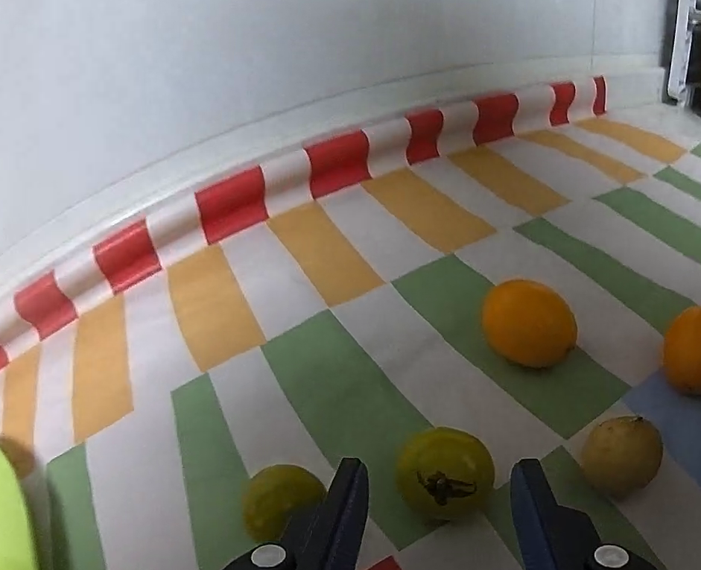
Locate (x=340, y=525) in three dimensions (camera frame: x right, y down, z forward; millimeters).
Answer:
(-4, 50, 86)

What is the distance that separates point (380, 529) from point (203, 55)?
0.883 feet

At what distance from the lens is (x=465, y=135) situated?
1.092 ft

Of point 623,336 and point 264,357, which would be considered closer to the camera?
point 623,336

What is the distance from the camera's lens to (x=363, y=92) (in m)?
0.307

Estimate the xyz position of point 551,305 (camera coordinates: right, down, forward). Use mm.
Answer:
(73, 6, 156)

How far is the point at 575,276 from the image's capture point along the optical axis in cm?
20.5

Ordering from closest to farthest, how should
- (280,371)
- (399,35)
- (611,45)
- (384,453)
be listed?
(384,453)
(280,371)
(399,35)
(611,45)

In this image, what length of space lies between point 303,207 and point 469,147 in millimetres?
139

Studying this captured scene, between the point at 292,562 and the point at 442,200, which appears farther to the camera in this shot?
the point at 442,200

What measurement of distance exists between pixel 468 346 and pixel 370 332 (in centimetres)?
4.4

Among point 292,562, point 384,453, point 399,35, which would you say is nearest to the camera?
point 292,562

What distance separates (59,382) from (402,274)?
0.203 metres

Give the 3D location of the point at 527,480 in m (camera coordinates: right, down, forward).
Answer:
(0.040, 0.045, 0.093)

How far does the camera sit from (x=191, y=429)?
0.579 feet

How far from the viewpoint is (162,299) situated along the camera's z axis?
0.256m

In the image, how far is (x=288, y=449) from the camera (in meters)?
0.160

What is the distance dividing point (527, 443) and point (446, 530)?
0.043m

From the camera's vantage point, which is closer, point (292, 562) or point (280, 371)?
point (292, 562)

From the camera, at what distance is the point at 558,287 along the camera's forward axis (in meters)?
0.200

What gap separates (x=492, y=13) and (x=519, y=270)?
0.775ft

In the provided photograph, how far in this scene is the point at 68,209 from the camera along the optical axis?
0.831 ft

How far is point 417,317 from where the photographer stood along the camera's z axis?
202mm
